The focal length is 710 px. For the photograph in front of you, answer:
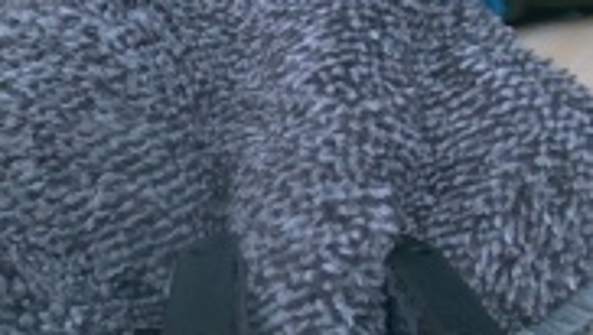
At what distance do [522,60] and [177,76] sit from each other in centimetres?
4.7

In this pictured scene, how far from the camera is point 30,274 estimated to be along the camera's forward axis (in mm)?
82

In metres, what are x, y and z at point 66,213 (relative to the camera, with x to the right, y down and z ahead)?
(-0.029, 0.006, 0.087)

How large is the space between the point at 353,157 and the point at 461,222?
1.8cm

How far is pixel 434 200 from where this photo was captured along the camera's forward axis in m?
0.095

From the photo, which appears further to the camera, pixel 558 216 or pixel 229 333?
pixel 558 216

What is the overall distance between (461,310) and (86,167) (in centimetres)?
4.9

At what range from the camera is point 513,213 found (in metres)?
0.094

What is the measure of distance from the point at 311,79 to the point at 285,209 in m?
0.018

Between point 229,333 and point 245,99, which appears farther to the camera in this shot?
point 245,99

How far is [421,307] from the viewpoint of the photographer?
73mm

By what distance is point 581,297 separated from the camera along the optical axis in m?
0.093

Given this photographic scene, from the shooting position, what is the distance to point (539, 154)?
3.76 inches

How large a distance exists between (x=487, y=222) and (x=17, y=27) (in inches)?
2.60

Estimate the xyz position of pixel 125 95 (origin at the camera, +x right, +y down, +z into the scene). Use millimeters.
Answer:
(-23, -9, 94)

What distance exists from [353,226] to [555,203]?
0.094 feet

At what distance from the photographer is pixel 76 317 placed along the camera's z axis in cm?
8.2

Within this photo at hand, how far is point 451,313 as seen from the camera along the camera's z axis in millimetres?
72

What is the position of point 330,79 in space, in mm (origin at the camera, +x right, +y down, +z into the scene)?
(4, -11, 92)

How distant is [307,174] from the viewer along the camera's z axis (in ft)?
0.283
